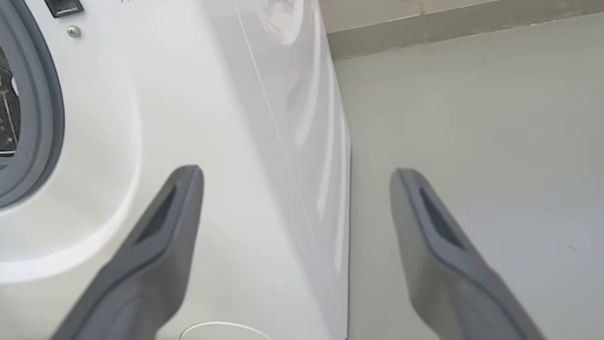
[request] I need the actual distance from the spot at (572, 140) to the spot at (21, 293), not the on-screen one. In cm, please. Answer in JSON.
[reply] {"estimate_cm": 72.3}
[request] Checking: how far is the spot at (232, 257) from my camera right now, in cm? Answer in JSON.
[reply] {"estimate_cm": 40.3}
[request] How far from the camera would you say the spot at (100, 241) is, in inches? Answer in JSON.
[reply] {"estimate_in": 16.2}
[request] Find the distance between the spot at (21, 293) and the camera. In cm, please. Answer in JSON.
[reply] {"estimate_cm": 47.3}
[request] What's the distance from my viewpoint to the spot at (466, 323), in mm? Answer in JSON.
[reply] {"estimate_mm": 73}
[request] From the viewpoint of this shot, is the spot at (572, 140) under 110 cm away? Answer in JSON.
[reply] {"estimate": true}
